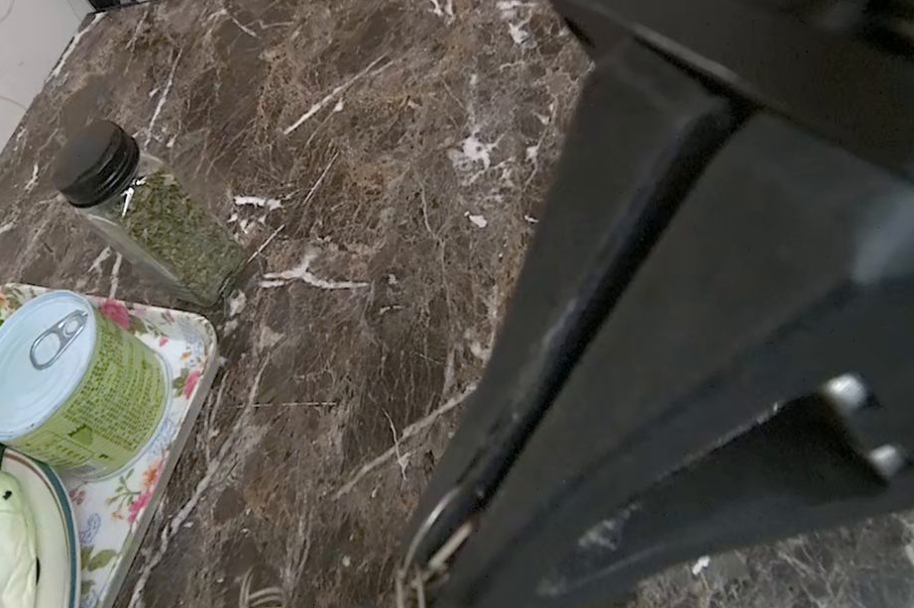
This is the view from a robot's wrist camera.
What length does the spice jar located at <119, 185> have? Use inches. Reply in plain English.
4.5 inches.

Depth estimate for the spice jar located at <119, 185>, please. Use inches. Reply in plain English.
Estimated at 12.8 inches.

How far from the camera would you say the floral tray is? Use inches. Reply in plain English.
About 13.4 inches.

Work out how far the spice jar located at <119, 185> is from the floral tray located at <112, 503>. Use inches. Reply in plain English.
Around 6.0 inches, point to point.

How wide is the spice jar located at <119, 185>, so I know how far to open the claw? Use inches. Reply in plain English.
Around 1.9 inches across.

